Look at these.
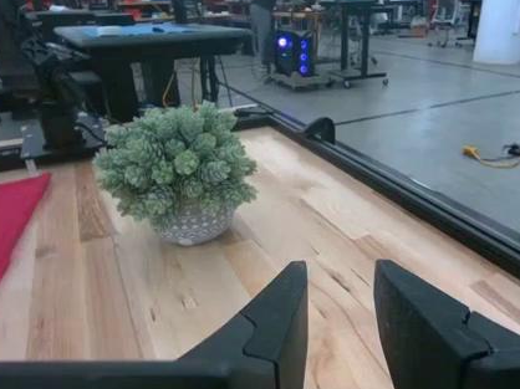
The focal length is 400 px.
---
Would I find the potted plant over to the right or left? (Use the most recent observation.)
left

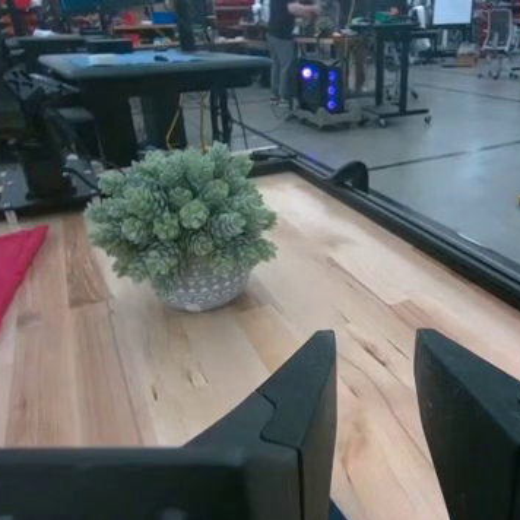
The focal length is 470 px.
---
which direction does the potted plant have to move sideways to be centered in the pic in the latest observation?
right

